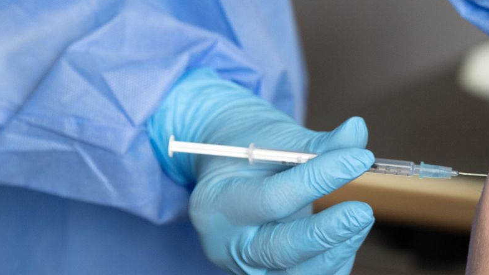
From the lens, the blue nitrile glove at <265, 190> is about 61.2 centimetres away.
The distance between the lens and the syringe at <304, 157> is 62.6 centimetres.
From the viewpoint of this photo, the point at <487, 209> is 57.3 centimetres away.
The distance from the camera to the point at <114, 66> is 66.5 centimetres.
